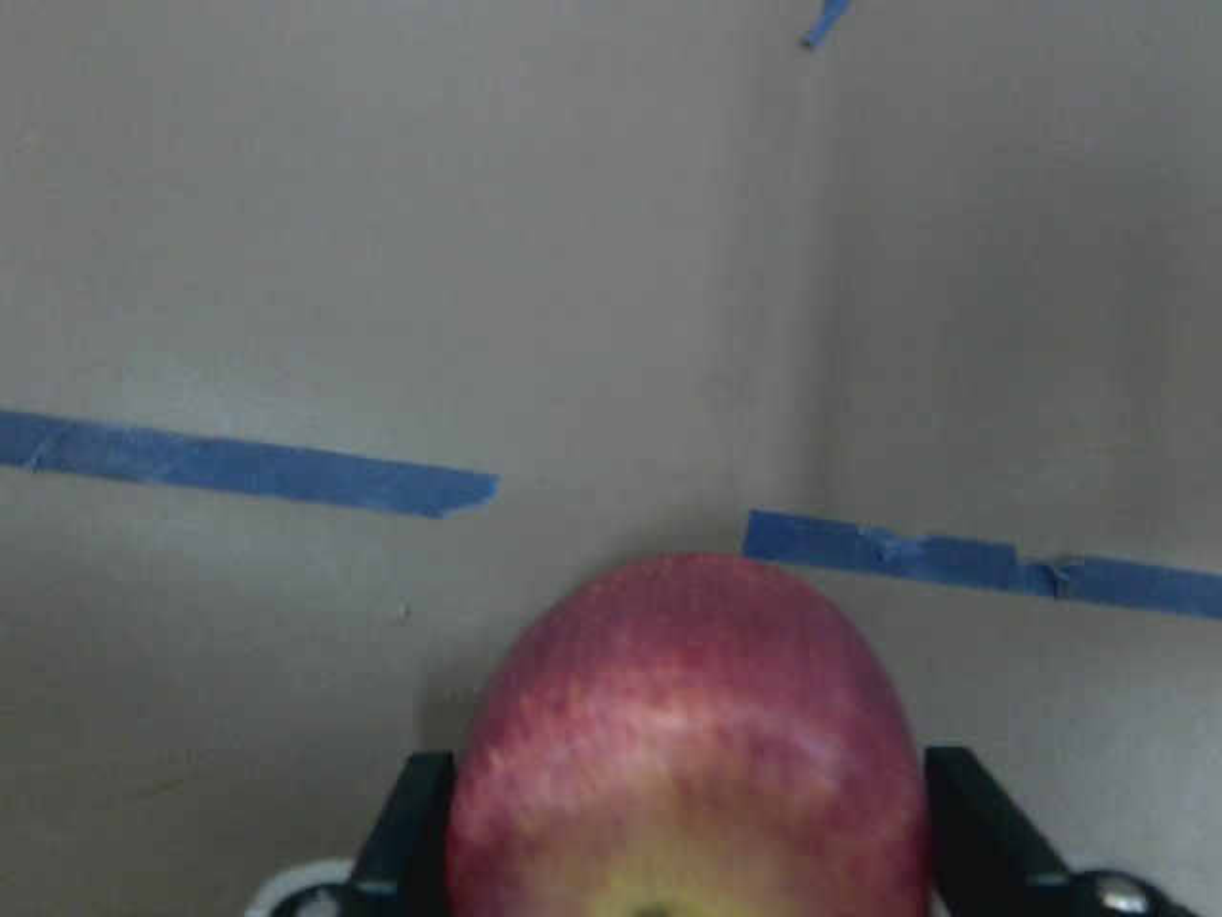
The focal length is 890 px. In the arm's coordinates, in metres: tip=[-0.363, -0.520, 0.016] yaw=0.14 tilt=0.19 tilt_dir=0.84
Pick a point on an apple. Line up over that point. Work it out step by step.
Apple: pixel (690, 744)
Going straight down, the gripper lands at: (684, 779)
Offset right in the picture ~ -0.007 m
Offset up in the picture ~ 0.019 m
Picture right, in the arm's axes = (cos(yaw), sin(yaw)) = (cos(0.14), sin(0.14)) = (0.990, 0.140)
Picture up, in the arm's axes = (-sin(yaw), cos(yaw)) = (-0.140, 0.990)
Move = offset right * picture right + offset up * picture up = -0.007 * (0.990, 0.140) + 0.019 * (-0.140, 0.990) = (-0.010, 0.018) m
Goal = tip + move = (-0.363, -0.520) + (-0.010, 0.018) = (-0.373, -0.502) m
Length of the move = sqrt((-0.010)**2 + 0.018**2) = 0.021 m
Lined up to begin with (within 0.02 m)? 0.021 >= 0.02, so no
